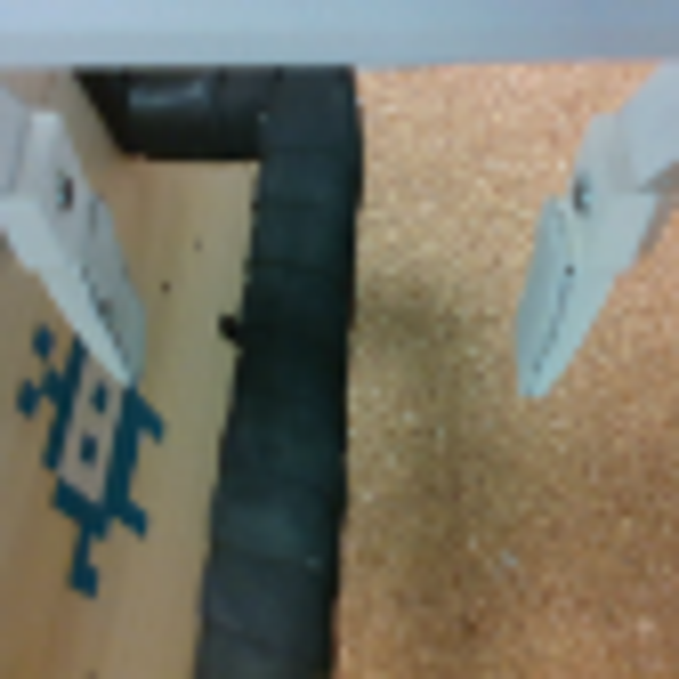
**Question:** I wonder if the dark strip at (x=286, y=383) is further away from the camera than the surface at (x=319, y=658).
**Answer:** yes

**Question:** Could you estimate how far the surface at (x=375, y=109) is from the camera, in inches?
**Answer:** 16.5 inches

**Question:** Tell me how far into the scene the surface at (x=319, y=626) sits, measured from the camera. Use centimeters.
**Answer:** 16.6 centimeters

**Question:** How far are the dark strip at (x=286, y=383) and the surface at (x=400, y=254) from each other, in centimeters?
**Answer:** 18.9 centimeters

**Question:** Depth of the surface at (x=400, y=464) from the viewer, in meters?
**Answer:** 0.328 meters

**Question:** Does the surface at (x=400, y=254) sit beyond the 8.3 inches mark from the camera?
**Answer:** yes

